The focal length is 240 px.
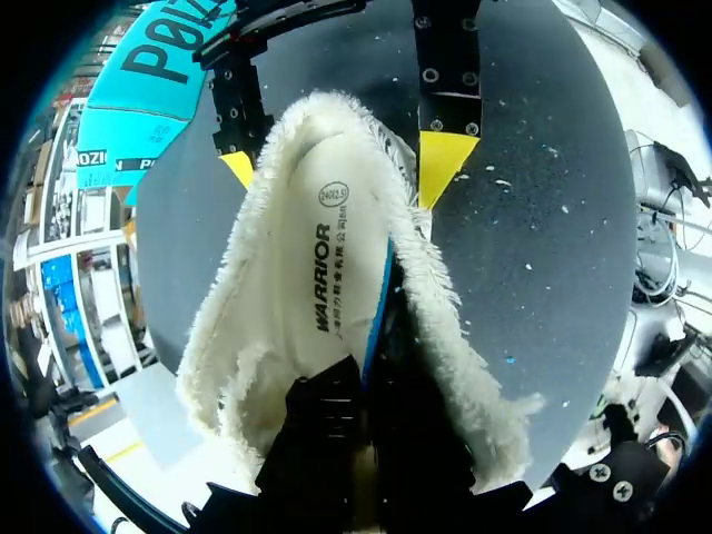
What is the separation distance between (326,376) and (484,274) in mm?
87

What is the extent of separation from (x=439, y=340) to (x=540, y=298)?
0.241ft

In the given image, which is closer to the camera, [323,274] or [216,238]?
[323,274]

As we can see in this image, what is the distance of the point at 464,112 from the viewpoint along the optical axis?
0.178ft

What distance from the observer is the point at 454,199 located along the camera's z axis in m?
0.105

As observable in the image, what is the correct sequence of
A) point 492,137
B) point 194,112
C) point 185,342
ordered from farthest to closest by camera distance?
point 185,342, point 194,112, point 492,137

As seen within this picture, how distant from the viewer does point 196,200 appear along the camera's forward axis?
0.167m

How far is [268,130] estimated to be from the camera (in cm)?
9.0

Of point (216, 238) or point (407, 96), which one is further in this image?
point (216, 238)

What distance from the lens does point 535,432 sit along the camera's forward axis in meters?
0.107

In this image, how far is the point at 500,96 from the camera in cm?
8.3

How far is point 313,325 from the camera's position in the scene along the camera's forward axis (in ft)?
0.335

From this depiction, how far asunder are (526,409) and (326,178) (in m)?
0.180

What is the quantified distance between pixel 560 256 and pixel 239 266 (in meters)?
0.151

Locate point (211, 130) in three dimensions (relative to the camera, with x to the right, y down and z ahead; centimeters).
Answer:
(-13.7, -12.9, 15.0)

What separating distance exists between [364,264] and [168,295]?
0.884 feet

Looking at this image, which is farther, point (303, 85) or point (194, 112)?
point (194, 112)

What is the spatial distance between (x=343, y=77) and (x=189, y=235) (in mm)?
189

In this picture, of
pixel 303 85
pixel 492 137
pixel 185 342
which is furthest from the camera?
pixel 185 342

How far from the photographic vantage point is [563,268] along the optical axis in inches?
3.58

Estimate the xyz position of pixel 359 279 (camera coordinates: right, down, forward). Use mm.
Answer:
(-1, 2, 94)

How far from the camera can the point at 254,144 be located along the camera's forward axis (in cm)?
8.7

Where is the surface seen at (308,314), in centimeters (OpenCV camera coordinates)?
(-2.4, 1.8, 10.2)
